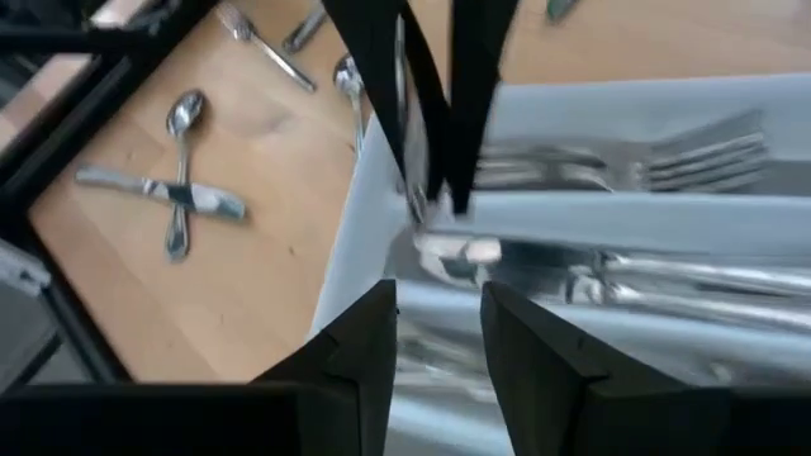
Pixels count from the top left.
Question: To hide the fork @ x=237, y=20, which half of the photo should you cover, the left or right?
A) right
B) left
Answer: B)

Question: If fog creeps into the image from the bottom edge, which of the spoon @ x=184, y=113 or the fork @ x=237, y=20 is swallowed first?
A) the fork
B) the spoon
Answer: B)

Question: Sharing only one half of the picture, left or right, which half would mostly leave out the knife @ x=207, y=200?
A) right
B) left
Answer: A)

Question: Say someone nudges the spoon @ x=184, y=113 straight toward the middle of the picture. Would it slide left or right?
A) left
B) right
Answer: B)

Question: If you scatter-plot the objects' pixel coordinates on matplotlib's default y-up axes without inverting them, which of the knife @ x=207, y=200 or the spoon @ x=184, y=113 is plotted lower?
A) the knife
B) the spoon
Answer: B)

